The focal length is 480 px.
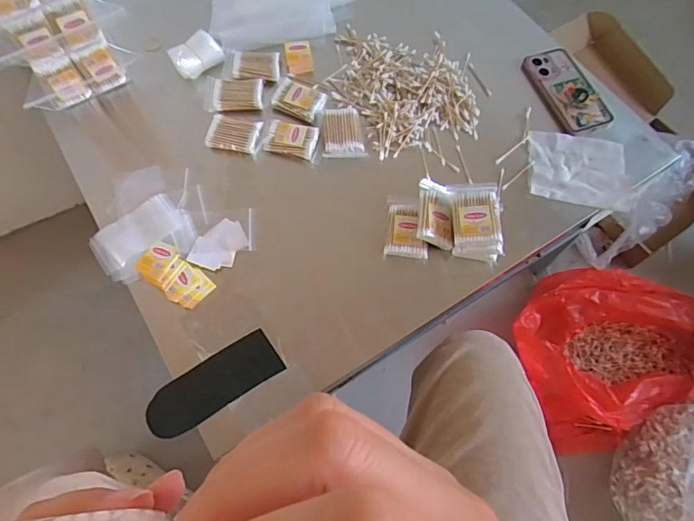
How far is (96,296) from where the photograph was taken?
109.1cm

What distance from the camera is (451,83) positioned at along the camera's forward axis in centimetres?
73.4

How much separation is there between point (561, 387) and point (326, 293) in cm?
57.0

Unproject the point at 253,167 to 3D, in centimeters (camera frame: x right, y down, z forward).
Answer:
(-13.7, -13.7, 70.1)

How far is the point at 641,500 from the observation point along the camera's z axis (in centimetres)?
86.1

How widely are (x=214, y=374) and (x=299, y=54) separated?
1.666 feet

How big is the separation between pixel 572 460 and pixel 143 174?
93.9cm

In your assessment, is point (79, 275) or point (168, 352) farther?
point (79, 275)

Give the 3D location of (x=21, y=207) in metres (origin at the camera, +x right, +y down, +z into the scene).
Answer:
(-0.751, -0.123, 1.100)

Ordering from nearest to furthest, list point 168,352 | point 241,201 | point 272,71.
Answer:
point 168,352
point 241,201
point 272,71

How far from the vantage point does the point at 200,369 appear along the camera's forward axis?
1.910 ft

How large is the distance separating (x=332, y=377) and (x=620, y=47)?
1164 millimetres

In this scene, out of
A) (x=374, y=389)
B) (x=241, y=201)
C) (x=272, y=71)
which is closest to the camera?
(x=241, y=201)

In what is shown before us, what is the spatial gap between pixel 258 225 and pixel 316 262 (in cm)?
9.8

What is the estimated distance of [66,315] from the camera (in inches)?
42.84

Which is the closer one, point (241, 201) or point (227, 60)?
point (241, 201)

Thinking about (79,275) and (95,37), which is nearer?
(95,37)

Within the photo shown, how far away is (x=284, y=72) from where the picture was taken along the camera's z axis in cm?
76.0

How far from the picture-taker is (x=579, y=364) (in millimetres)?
1006

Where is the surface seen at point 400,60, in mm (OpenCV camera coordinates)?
(86, -325, 774)

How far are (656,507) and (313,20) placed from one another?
40.24 inches

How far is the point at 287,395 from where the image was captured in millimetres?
575

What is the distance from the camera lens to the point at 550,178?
0.69 m
